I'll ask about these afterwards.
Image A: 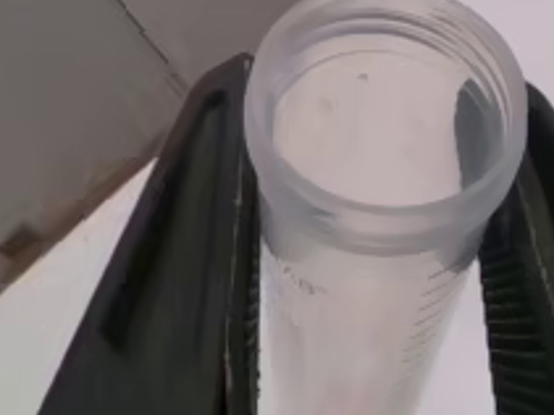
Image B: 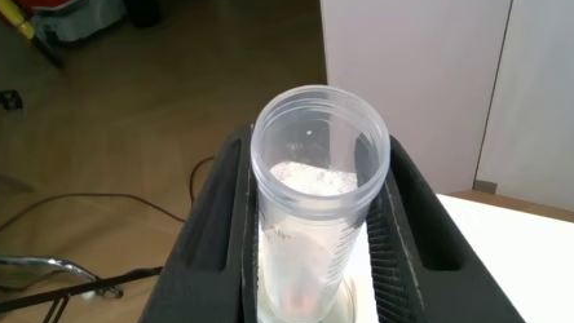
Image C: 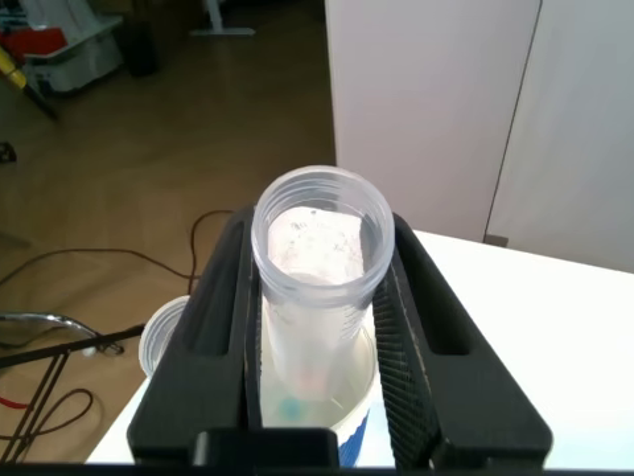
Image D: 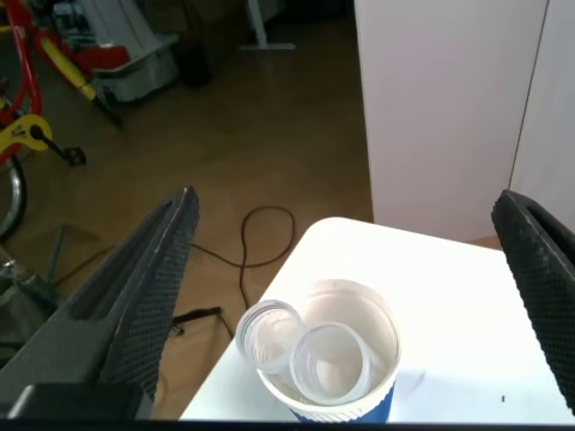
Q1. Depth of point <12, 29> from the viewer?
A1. 83.2 inches

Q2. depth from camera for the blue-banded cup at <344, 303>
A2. 8.2 inches

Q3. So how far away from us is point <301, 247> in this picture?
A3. 14.4 inches

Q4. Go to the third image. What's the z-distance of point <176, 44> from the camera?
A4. 115.4 inches

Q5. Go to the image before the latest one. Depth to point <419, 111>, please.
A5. 36.9 inches

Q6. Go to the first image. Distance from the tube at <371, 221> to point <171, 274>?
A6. 0.9 inches

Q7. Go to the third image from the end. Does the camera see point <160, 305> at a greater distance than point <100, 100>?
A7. no

